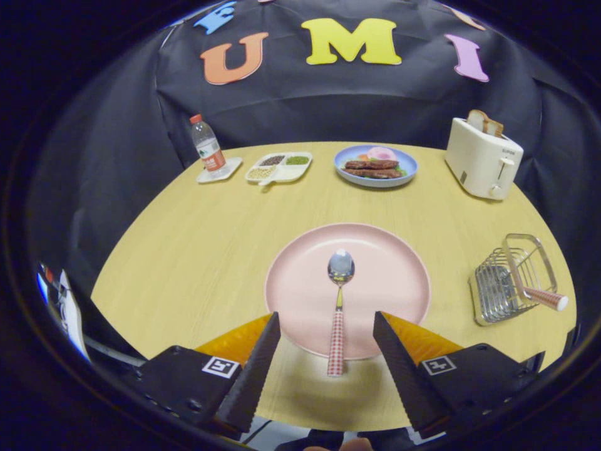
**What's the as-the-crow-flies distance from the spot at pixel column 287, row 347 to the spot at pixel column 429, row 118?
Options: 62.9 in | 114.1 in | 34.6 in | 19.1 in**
34.6 in

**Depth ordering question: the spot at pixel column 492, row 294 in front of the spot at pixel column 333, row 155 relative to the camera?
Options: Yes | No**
Yes

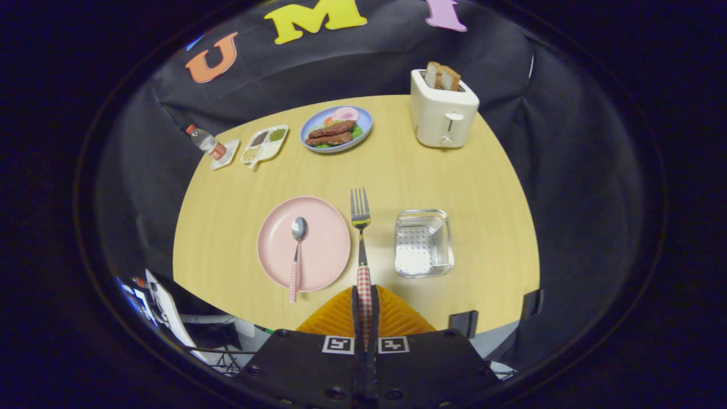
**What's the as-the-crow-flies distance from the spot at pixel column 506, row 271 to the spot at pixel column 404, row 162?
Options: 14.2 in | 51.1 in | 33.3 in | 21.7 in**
14.2 in

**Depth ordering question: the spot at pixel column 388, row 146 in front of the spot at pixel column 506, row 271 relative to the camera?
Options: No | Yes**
No

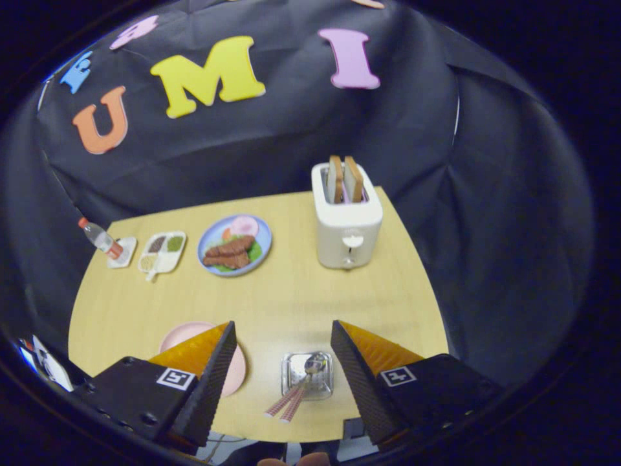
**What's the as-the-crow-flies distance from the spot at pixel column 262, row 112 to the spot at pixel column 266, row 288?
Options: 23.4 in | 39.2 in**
23.4 in

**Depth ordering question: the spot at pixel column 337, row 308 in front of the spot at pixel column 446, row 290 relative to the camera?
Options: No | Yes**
Yes

